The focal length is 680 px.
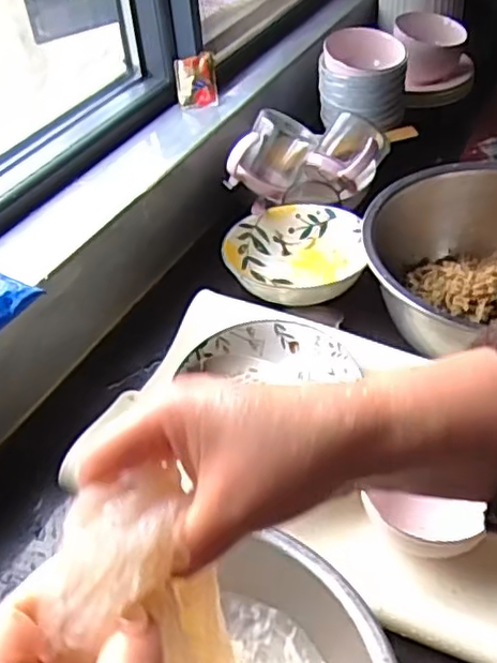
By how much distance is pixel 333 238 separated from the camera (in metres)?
0.868

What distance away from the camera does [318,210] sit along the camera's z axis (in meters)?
0.875

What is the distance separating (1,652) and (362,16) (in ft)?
4.354

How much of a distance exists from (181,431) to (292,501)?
0.162 feet

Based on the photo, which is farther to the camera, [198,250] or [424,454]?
[198,250]

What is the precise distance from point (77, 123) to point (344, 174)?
37.2 cm

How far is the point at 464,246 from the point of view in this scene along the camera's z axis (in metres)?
0.833

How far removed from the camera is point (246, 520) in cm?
25.2

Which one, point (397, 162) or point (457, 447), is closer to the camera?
point (457, 447)

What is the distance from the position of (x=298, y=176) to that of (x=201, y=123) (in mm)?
161

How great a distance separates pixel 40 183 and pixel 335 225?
390 millimetres

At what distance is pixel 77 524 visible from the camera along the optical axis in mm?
263

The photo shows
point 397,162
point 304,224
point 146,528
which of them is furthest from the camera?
point 397,162

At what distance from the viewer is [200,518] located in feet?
0.828

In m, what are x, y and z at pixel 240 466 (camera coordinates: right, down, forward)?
(-0.003, 0.049, 0.253)

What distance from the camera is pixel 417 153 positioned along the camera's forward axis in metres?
1.143

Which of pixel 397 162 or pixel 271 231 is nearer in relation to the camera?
pixel 271 231

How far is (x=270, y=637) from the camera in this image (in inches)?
20.87

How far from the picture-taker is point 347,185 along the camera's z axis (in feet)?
2.907

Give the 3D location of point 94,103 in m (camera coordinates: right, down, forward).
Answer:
(-0.218, -0.323, 0.937)

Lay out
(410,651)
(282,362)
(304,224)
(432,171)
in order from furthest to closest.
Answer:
(304,224)
(432,171)
(282,362)
(410,651)

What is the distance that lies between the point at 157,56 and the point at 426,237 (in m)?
0.469

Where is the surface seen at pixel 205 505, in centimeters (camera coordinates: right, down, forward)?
(-1.6, 6.3, 25.3)
